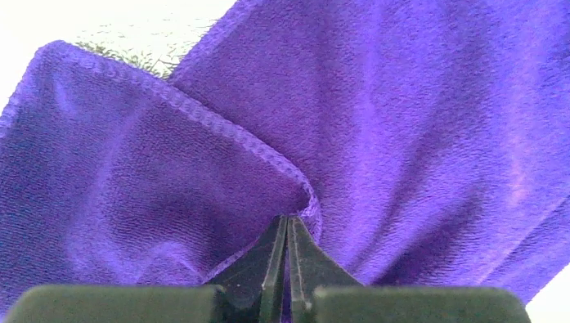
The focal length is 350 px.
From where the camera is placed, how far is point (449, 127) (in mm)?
128

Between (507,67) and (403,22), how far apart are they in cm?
3.8

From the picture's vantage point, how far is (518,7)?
112mm

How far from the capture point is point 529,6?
11.2 centimetres

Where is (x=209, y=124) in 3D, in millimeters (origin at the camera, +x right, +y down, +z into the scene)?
(-28, -14, 133)

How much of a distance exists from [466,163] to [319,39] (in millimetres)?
71

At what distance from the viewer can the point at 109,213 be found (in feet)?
0.447

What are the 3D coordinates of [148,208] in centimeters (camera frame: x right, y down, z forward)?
(-5.4, 1.9, 14.0)

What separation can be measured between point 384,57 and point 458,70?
0.084 feet

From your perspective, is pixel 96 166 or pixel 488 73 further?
pixel 96 166

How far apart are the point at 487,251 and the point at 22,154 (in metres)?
0.185

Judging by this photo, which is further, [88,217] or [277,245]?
[88,217]

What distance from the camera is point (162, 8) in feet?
0.416

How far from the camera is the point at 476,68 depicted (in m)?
0.119

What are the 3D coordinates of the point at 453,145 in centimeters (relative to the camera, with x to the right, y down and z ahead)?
(6.2, -0.6, 12.9)

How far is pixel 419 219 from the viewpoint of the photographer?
142 mm

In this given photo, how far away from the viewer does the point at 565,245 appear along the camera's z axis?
0.455 ft

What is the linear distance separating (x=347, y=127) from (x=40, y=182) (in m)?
0.121

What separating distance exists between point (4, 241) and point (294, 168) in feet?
0.371

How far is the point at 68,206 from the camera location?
0.460 ft
